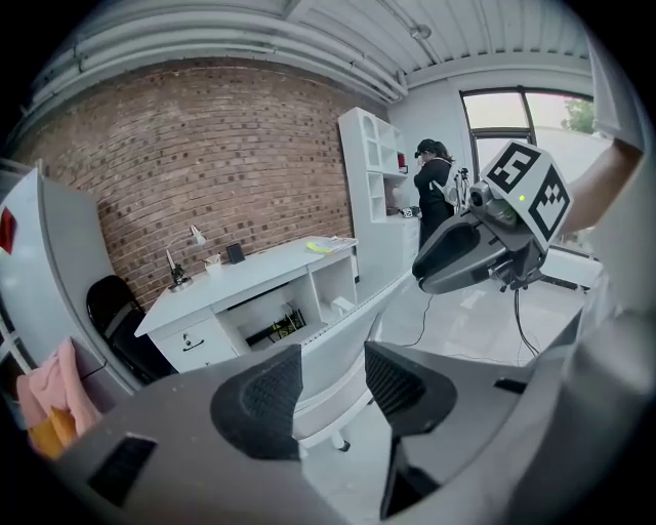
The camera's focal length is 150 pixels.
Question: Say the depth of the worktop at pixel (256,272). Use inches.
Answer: around 29.7 inches

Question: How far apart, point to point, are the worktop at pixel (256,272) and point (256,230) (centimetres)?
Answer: around 52.0 centimetres

